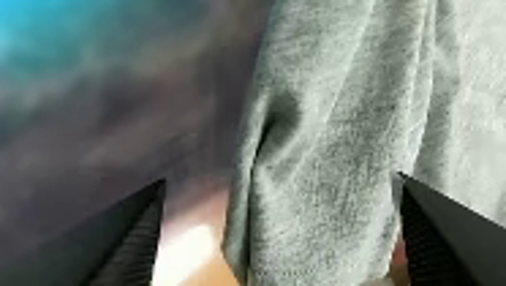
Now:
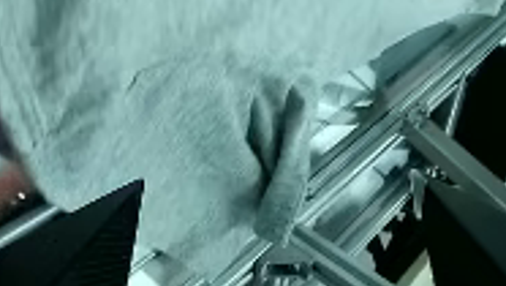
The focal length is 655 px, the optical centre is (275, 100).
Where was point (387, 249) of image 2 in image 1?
out of view
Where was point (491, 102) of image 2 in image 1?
out of view
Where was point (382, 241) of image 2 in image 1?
out of view
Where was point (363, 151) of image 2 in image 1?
out of view
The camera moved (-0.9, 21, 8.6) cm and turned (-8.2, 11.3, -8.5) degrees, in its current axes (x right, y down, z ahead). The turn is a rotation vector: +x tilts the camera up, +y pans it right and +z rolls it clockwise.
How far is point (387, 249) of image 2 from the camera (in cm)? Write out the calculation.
Match in image 1: out of view, so can't triangulate
Depth ≈ 72.4 cm
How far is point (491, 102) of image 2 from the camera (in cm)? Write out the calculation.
Match in image 1: out of view, so can't triangulate
Depth ≈ 69.3 cm
